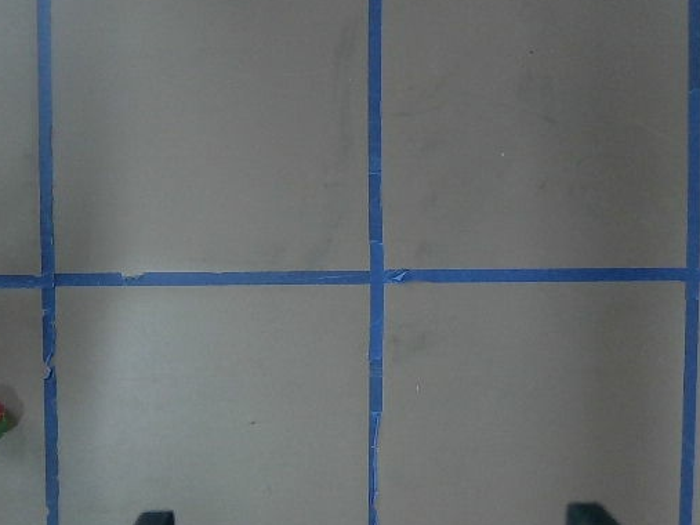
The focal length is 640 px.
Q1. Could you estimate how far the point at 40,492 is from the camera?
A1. about 46.3 centimeters

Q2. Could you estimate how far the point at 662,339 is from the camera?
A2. about 48.8 centimeters

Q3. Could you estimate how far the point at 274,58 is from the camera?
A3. about 47.1 centimeters

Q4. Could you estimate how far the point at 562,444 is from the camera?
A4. about 48.5 centimeters

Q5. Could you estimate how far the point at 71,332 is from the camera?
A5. about 46.4 centimeters

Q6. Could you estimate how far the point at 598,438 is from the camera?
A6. about 48.6 centimeters

